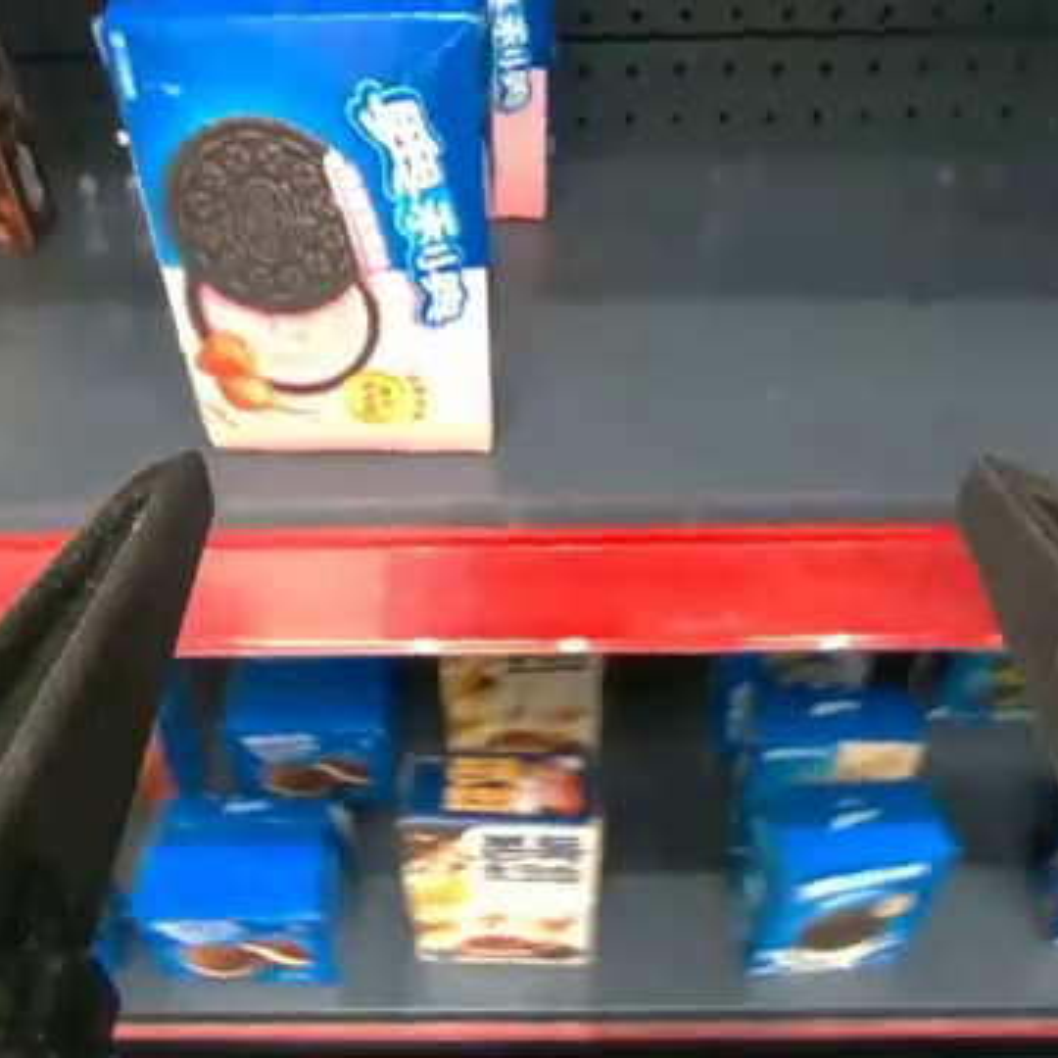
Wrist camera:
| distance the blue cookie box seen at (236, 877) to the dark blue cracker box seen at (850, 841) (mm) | 350 |
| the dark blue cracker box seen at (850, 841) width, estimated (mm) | 113 |
